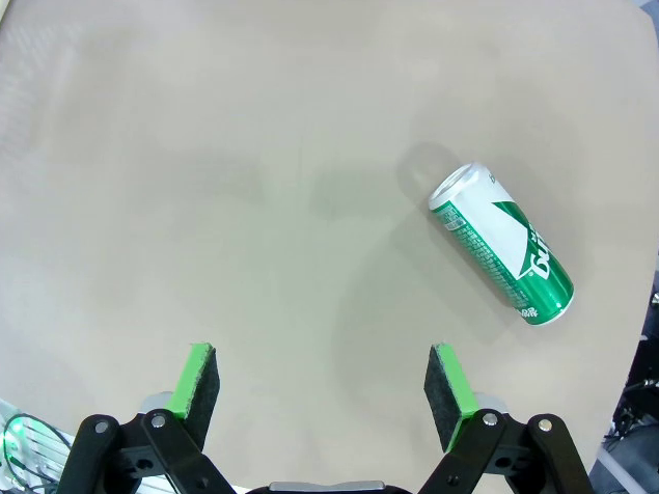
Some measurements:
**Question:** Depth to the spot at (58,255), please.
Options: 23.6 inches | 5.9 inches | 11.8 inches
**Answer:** 11.8 inches

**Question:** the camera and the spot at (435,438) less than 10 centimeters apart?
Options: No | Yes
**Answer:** No

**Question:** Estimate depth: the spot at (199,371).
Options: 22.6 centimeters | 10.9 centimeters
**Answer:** 10.9 centimeters

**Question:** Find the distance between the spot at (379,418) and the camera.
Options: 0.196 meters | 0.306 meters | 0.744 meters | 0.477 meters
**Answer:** 0.306 meters

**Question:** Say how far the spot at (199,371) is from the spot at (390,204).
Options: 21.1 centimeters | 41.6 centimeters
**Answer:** 21.1 centimeters

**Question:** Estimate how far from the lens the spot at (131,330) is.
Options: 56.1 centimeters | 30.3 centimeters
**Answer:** 30.3 centimeters

